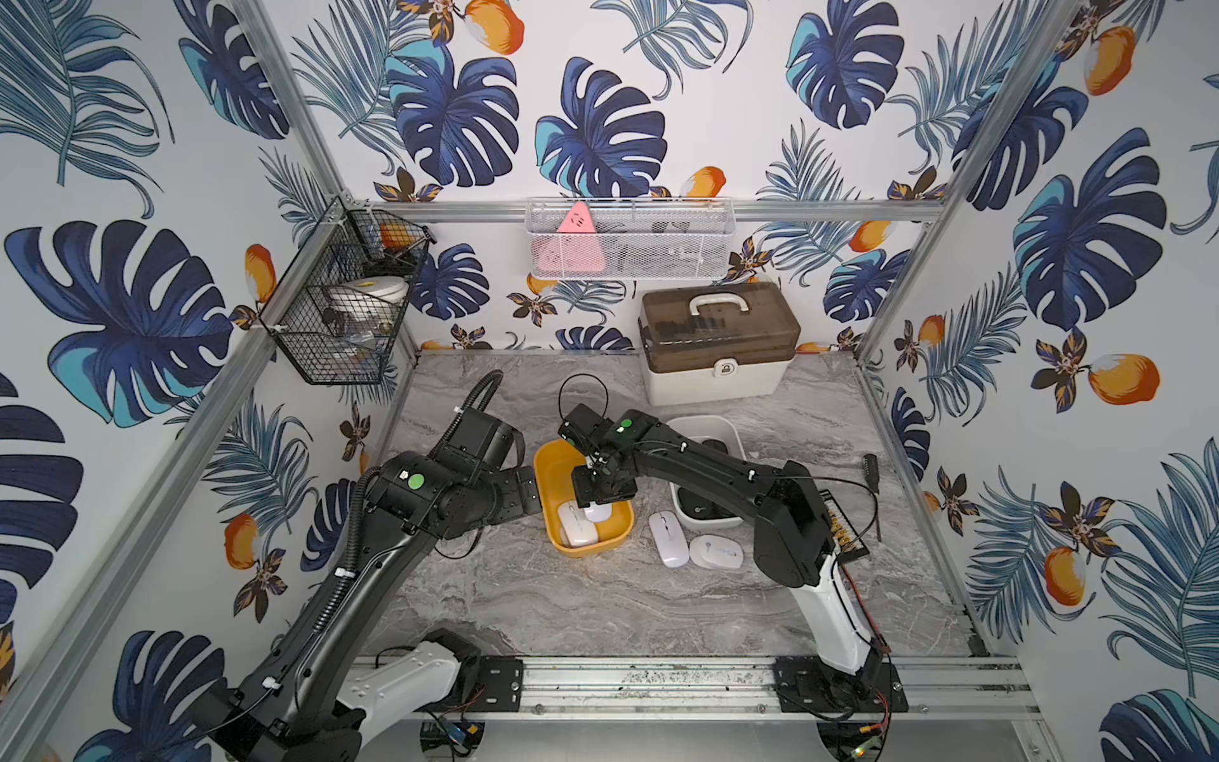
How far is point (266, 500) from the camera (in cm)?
75.2
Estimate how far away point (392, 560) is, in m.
0.427
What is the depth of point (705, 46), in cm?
75.2
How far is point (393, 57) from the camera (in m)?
0.761
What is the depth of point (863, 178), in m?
0.921
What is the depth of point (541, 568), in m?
0.886
